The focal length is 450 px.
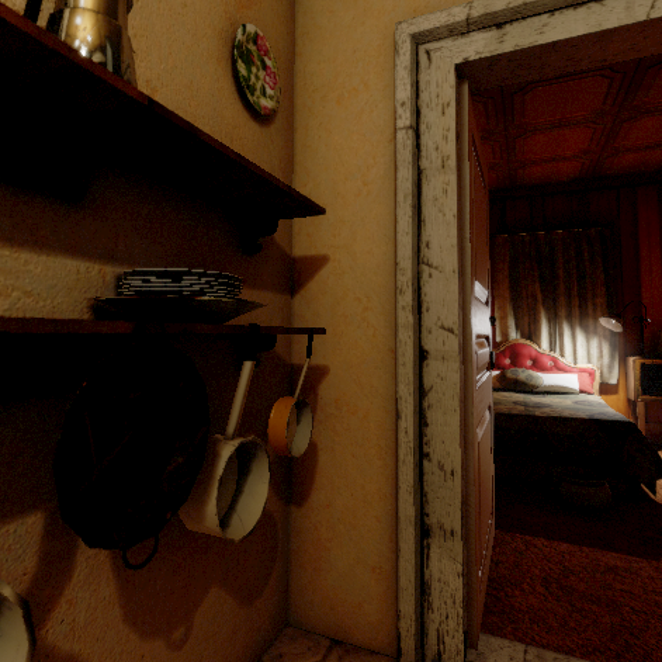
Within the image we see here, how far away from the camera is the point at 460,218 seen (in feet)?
5.51

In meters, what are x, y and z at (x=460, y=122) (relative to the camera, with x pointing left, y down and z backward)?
(-0.50, -0.81, -1.69)

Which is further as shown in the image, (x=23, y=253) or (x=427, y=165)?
(x=427, y=165)

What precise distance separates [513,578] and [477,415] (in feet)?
3.12

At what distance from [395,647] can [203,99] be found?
195 cm

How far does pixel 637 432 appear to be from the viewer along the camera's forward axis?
10.9 ft

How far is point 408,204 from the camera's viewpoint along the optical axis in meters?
1.61

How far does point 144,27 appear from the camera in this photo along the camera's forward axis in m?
1.09

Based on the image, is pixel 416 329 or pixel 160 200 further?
pixel 416 329

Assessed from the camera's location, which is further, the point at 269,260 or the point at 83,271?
the point at 269,260

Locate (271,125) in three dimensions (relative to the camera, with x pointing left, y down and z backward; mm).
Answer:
(229, -798, -1682)

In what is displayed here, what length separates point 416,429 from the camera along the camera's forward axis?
1.63 m

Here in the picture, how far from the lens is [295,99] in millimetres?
1843

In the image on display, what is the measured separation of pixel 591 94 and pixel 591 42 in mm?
2243

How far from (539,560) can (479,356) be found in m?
1.19

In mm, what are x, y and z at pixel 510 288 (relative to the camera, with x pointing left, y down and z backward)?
(-2136, -521, -5381)

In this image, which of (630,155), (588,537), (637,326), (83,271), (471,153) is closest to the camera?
(83,271)

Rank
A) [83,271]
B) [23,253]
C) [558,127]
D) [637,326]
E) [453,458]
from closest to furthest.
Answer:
[23,253], [83,271], [453,458], [558,127], [637,326]

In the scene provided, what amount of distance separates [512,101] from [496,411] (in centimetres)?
244

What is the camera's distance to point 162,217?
3.83 feet

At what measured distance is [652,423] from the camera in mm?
4945

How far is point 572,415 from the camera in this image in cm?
356

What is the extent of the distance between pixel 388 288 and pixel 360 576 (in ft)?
3.50
